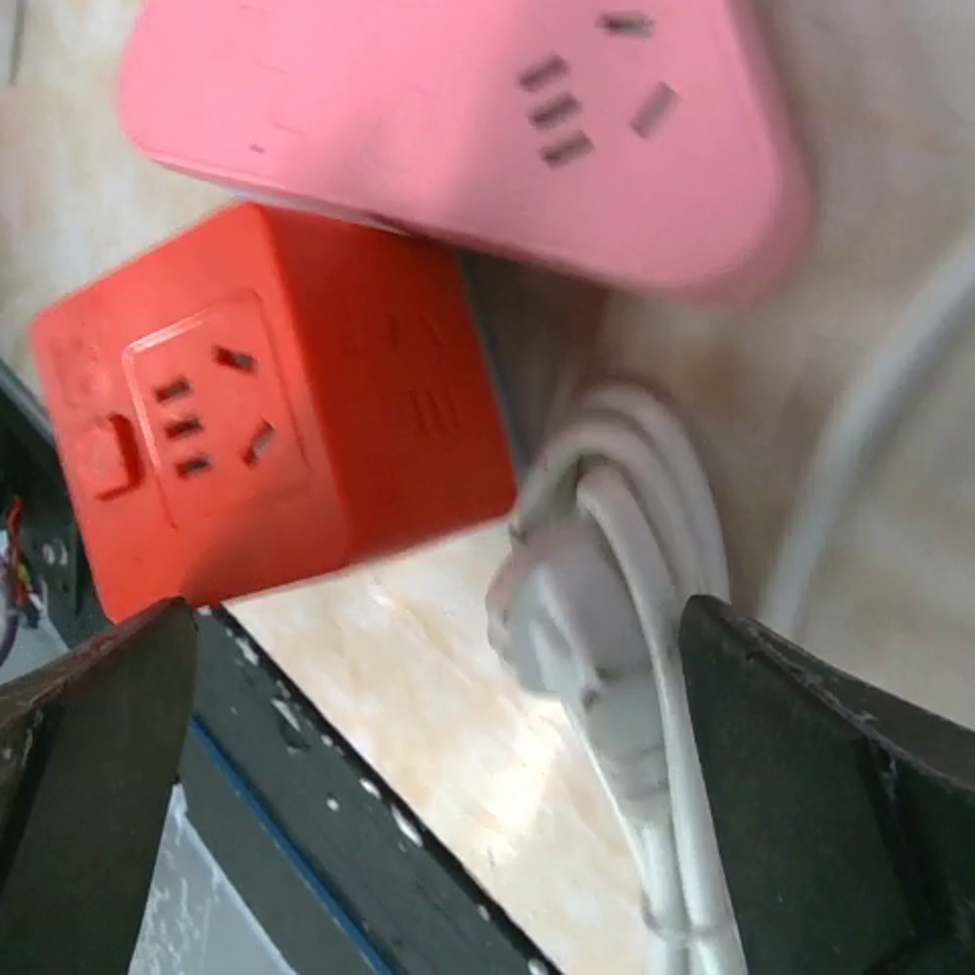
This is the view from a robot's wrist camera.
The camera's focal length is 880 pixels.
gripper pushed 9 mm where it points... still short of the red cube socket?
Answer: Yep
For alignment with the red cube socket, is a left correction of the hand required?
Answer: Yep
